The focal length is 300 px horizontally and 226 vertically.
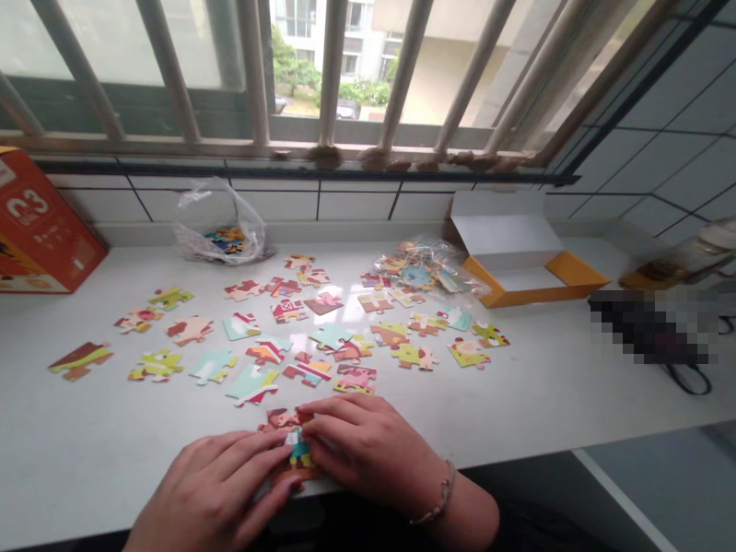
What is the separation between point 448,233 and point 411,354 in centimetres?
40.0

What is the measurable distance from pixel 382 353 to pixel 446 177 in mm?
441

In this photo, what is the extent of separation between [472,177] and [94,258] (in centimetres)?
69.6

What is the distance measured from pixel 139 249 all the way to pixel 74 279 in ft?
0.420

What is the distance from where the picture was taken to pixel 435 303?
1.722 feet

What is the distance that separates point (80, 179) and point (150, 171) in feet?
0.342

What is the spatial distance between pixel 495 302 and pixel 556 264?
0.220m

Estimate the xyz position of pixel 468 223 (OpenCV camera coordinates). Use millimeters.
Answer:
(189, -130, 607)

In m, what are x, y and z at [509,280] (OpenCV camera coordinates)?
(0.274, 0.016, 0.616)

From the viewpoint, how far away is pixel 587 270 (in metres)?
0.609

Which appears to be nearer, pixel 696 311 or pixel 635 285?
pixel 696 311

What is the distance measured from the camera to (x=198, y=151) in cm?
43.8

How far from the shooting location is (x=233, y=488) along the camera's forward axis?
0.696ft

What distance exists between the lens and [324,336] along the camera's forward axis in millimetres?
424

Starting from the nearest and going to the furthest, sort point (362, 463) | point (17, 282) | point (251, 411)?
point (362, 463)
point (251, 411)
point (17, 282)

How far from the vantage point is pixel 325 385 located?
14.26 inches

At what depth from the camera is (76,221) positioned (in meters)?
0.415

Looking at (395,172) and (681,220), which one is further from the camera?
(681,220)

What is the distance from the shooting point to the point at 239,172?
0.473m

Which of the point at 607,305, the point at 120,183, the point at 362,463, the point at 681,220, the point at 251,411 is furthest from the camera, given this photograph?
the point at 681,220

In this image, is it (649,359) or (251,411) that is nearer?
(251,411)

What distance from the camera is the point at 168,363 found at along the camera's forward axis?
0.342 meters

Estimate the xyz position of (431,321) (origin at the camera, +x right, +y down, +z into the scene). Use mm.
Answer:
(101, 100, 488)
